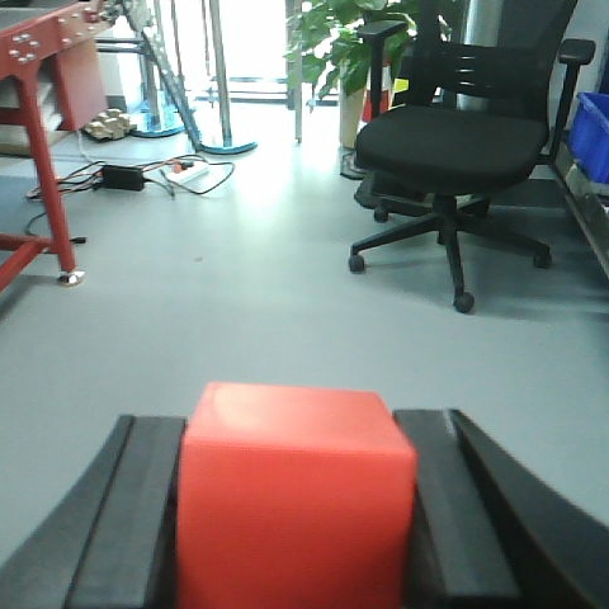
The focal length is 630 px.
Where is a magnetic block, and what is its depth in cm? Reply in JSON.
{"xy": [297, 482], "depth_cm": 8.5}
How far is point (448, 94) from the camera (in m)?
2.088
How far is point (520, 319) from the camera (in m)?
1.774
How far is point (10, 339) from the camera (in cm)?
178.4
